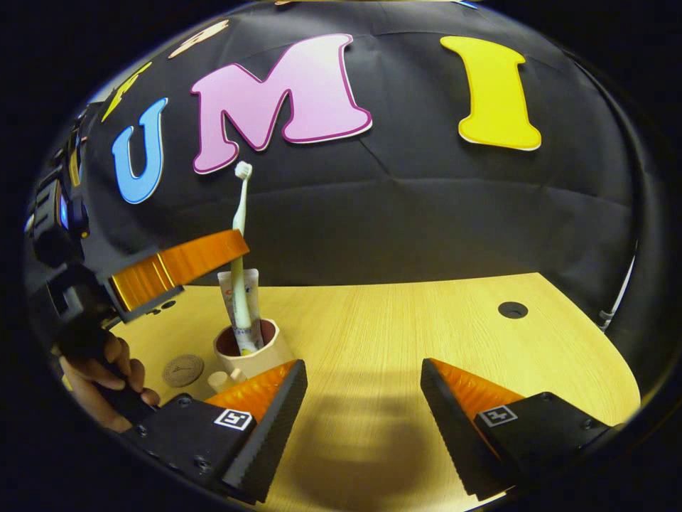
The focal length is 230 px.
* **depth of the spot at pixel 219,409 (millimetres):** 67
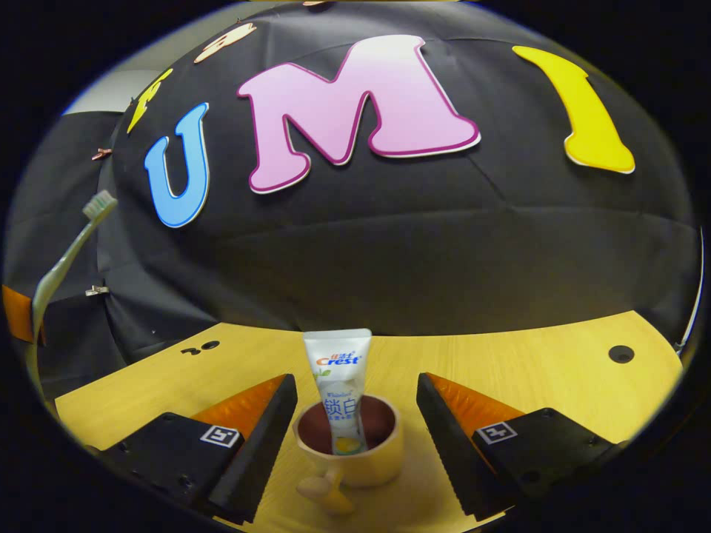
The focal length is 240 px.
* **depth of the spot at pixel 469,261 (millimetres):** 321
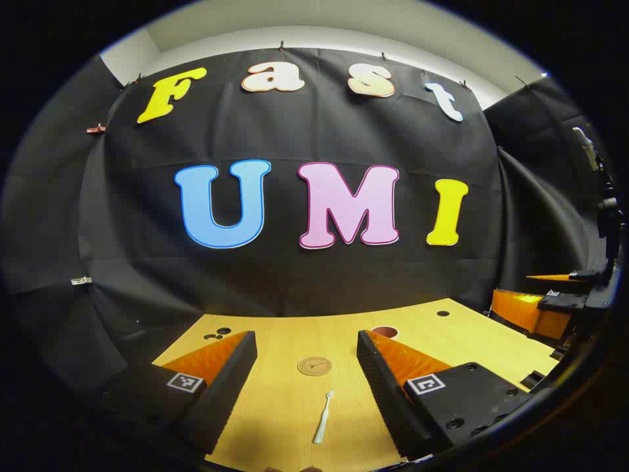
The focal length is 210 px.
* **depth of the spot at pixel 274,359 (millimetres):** 465
